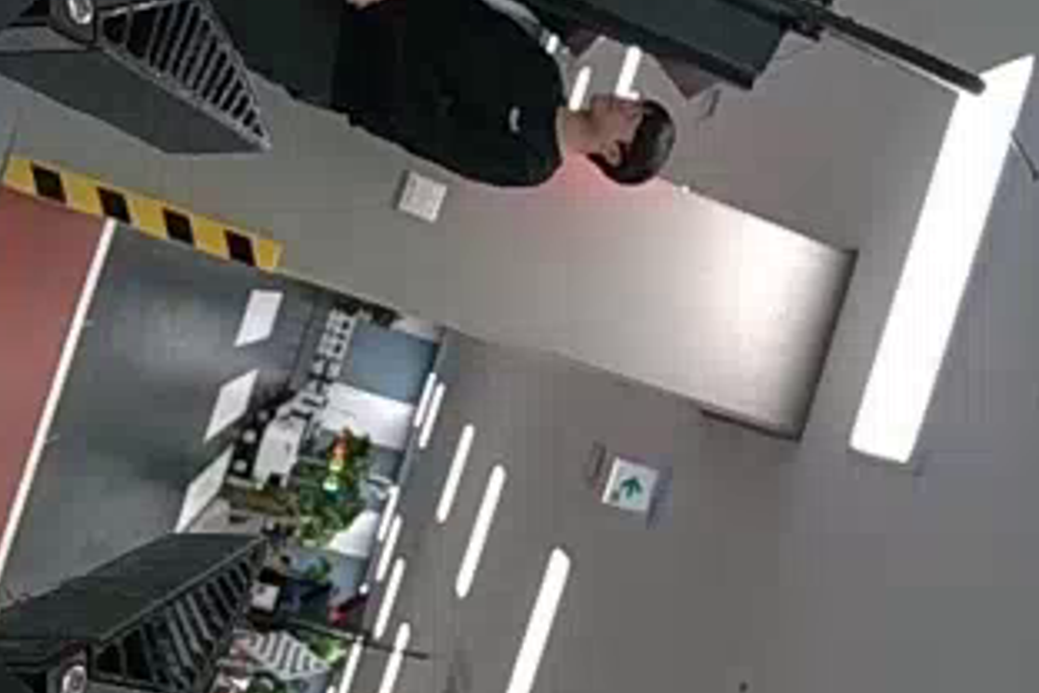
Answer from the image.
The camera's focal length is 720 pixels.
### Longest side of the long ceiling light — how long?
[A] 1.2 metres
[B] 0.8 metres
A

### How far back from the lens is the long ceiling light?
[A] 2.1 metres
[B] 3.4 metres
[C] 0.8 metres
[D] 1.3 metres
A

